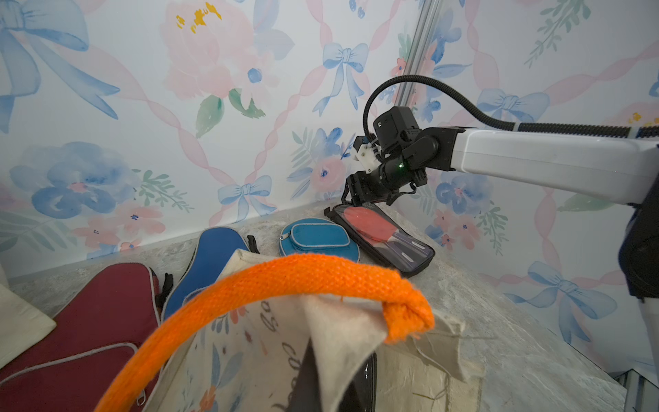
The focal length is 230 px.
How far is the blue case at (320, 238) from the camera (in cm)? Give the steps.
Physical span ≈ 17.9 cm
Edges: (280, 235), (353, 241)
Span in the image = √((353 - 280)² + (241 - 235)²) = 73 px
Distance = focal length · physical span / span in the image = 230 · 17.9 / 73 = 56.4 cm
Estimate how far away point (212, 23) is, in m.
0.406
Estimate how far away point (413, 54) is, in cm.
67.5
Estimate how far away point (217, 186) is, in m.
0.557
